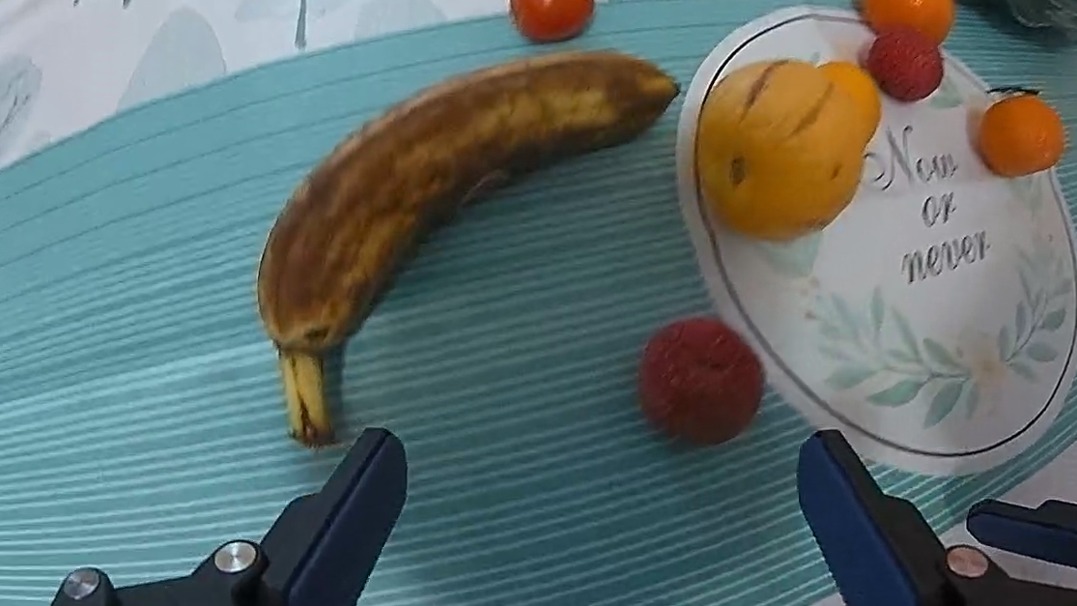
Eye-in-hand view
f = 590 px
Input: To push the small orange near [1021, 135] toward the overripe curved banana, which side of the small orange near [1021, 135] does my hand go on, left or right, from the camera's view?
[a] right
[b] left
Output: a
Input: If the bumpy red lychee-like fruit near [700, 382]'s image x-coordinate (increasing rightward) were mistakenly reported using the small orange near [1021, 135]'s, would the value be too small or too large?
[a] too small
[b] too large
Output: b
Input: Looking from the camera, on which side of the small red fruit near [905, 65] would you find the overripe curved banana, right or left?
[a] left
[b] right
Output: a
